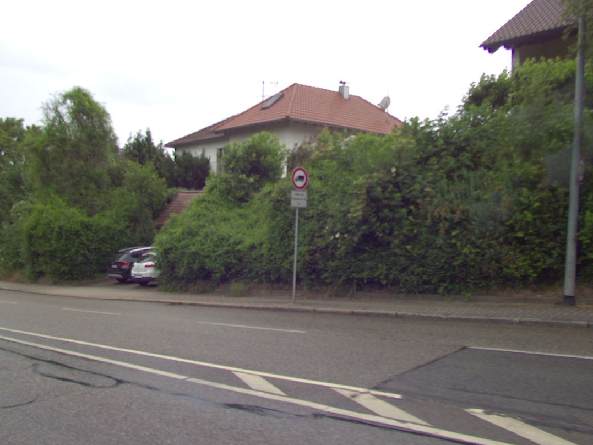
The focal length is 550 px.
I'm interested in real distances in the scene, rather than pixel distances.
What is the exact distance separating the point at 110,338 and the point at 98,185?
22.3 m

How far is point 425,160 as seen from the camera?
1556 centimetres

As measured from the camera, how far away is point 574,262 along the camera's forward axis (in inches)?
529

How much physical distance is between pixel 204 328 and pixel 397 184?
6534 mm

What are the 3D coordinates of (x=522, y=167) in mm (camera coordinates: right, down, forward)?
(4904, -1164, 12552)

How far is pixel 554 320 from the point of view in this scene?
35.6 ft

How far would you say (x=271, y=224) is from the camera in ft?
54.5

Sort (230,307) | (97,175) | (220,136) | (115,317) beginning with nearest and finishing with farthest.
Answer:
(115,317) → (230,307) → (97,175) → (220,136)

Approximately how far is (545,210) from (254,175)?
1243 centimetres

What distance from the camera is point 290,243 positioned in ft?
54.9

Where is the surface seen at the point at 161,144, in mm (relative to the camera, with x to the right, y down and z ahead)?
(-11024, -6157, 44184)

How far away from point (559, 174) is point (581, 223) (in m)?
1.18

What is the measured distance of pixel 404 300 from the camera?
1440 centimetres

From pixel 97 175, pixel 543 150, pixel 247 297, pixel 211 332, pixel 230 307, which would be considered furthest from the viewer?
pixel 97 175

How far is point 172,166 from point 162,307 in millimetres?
19736

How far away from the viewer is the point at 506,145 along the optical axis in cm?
1472

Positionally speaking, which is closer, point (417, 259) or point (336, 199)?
point (417, 259)

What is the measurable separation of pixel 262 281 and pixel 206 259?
2418mm

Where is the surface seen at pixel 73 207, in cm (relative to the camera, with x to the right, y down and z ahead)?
(-1257, -80, 3006)

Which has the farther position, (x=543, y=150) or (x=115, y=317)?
(x=115, y=317)

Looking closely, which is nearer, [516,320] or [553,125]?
[516,320]

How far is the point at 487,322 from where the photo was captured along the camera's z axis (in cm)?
1127

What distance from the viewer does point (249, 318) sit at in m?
13.4
